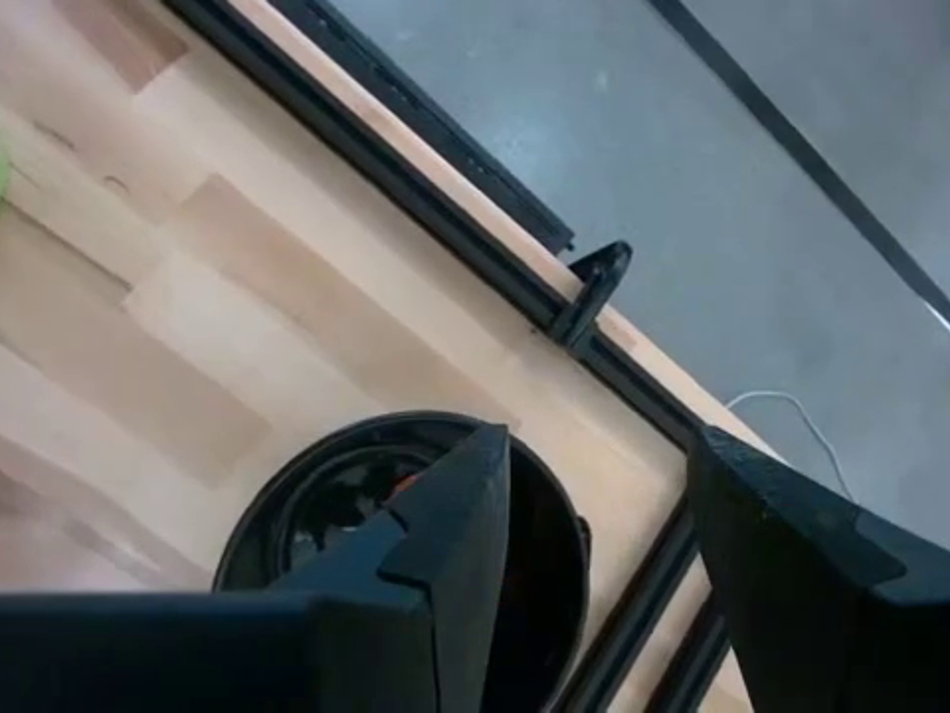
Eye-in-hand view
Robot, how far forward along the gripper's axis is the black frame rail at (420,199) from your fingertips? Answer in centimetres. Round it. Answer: 28 centimetres
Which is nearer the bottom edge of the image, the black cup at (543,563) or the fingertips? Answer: The black cup at (543,563)
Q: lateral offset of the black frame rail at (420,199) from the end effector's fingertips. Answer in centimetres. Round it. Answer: Left 9 centimetres
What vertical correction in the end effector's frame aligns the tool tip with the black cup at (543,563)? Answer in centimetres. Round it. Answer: Down 14 centimetres
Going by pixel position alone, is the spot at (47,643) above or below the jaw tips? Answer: Below
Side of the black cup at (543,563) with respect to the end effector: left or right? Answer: Left
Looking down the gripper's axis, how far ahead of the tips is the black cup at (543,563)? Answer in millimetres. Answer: 150 millimetres
